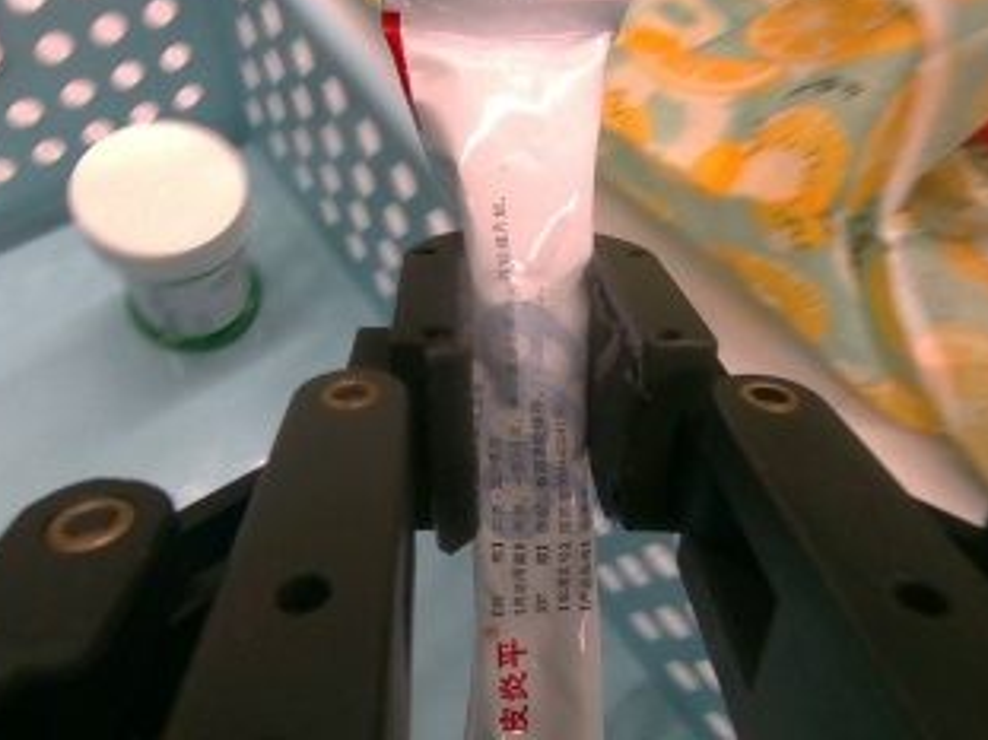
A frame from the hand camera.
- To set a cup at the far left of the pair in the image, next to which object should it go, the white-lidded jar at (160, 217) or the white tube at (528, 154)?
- The white-lidded jar.
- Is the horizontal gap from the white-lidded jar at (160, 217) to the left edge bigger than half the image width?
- No.
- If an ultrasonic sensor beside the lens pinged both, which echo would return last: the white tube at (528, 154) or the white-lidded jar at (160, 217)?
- The white-lidded jar.
